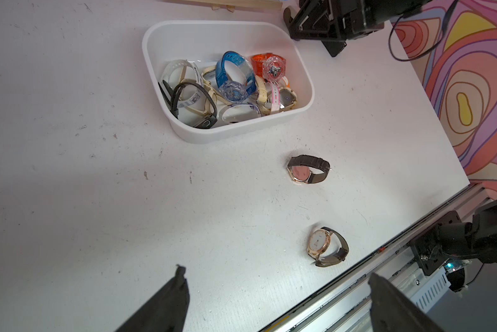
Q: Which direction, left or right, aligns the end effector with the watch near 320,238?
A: right
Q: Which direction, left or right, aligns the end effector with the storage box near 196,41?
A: left
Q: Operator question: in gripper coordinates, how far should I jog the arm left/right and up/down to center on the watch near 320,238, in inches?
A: right: 2.7, then down: 6.0
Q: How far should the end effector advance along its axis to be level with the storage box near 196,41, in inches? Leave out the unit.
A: 12.7
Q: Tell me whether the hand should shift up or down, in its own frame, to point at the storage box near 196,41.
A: up
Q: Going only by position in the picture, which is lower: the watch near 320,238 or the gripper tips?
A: the gripper tips
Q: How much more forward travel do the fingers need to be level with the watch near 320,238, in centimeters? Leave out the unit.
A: 18.7
